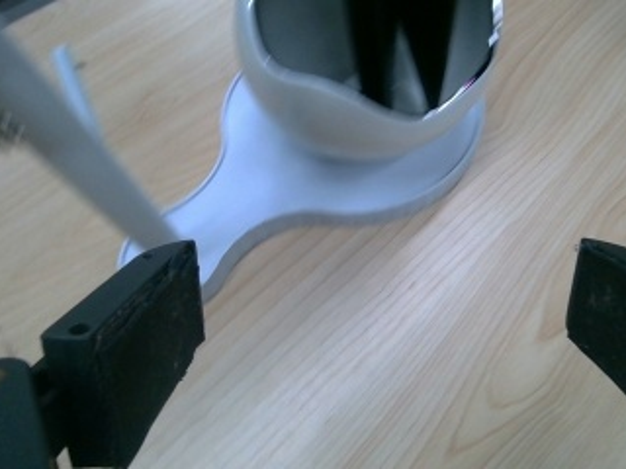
Can you tell how far the spot at [454, 298] is from the camera? Answer in millimeters. -> It's 219mm away.
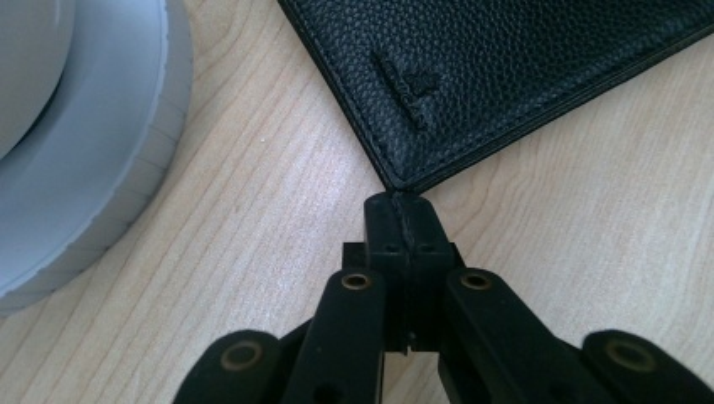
Can you tell how far the spot at [266, 111] is from the camera? Answer in millimeters. -> It's 123mm away.
